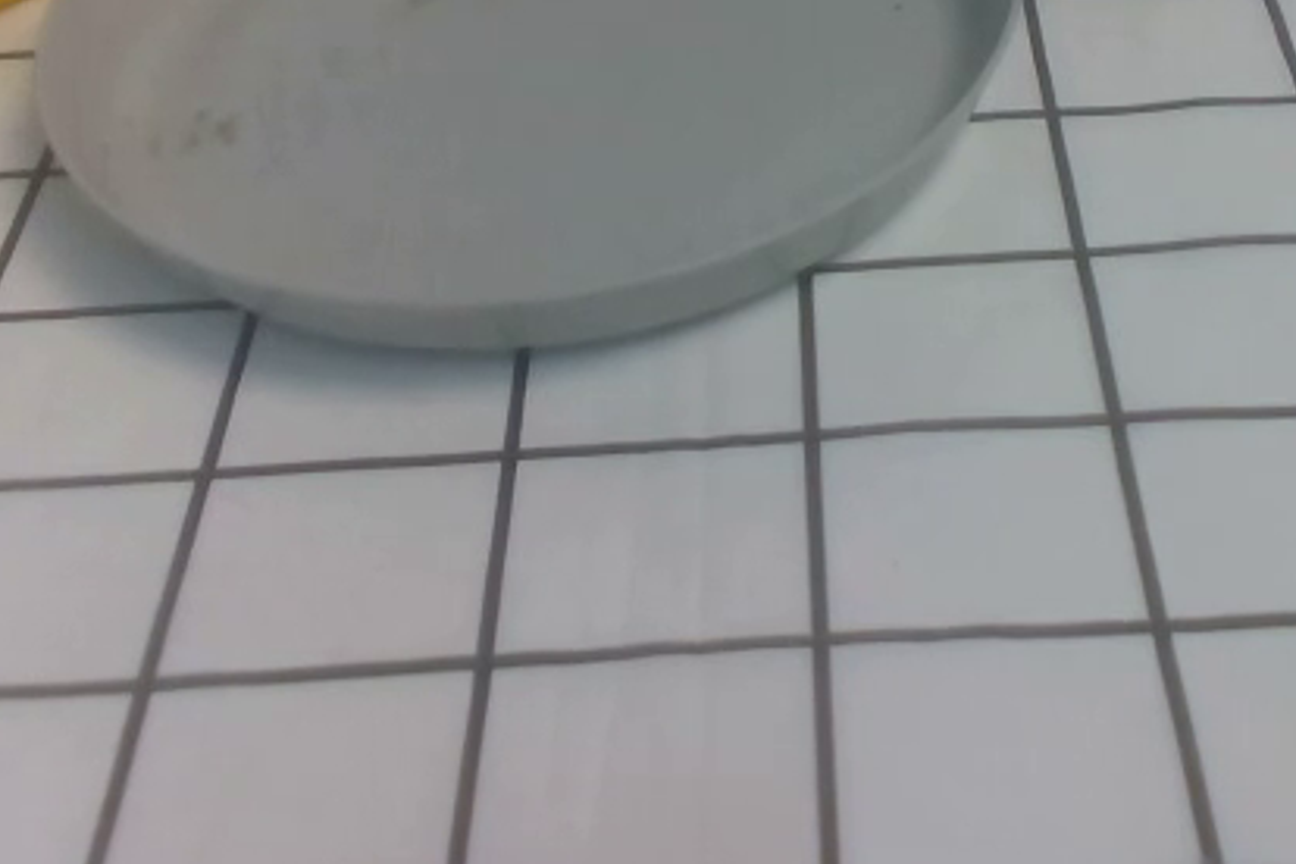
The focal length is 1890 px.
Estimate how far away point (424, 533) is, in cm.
29.3
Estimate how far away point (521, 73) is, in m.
0.38
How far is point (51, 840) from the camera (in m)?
0.26
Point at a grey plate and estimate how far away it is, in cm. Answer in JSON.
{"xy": [546, 23], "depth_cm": 39.4}
